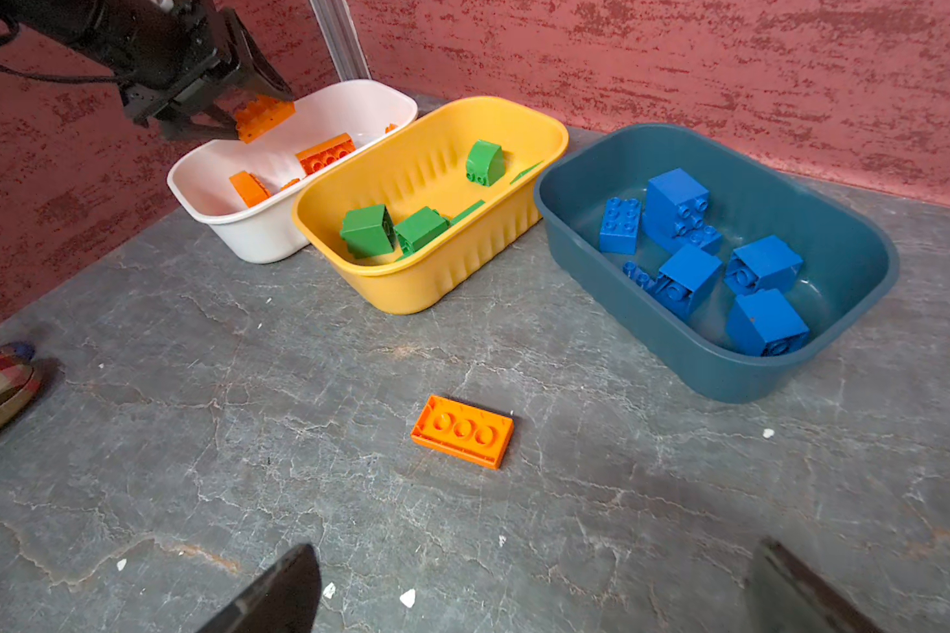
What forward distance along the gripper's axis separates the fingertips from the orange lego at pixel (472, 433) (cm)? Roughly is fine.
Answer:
17
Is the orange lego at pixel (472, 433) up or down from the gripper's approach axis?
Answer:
down
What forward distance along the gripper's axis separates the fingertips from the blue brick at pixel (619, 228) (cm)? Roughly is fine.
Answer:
32
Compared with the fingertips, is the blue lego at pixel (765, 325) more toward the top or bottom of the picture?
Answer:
top
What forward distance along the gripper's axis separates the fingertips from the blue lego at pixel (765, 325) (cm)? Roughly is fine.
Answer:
20
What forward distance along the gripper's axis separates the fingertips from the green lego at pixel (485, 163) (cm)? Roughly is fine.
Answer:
42
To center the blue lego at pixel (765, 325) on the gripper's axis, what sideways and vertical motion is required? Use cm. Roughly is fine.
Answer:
right by 16 and down by 5
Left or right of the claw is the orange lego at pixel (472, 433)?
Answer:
left
